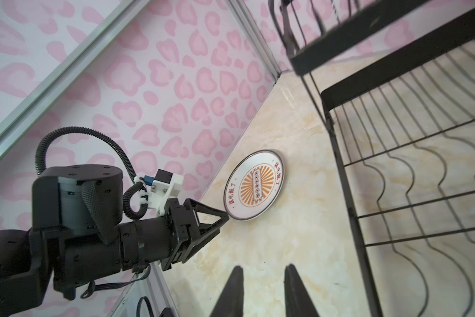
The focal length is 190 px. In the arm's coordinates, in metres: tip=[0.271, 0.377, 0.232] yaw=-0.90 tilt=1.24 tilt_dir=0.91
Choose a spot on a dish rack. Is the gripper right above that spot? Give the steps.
Dish rack: at (426, 119)
Going straight down, the gripper lands at: (365, 316)
Offset right in the image ≈ 0.172 m
Offset up in the image ≈ 0.233 m
Image right, in the arm's axes = (cos(yaw), sin(yaw)) = (cos(-0.90), sin(-0.90)) = (0.622, -0.783)
Image up, in the arm's axes = (-sin(yaw), cos(yaw)) = (0.783, 0.622)
Move = offset right * image right + offset up * image up = 0.172 * (0.622, -0.783) + 0.233 * (0.783, 0.622) = (0.289, 0.010) m
New position = tip + move = (0.271, 0.377) + (0.289, 0.010) = (0.560, 0.387) m
Distance to move = sqrt(0.289^2 + 0.010^2) = 0.289 m
Lined up (within 0.02 m)? 0.289 >= 0.02, so no
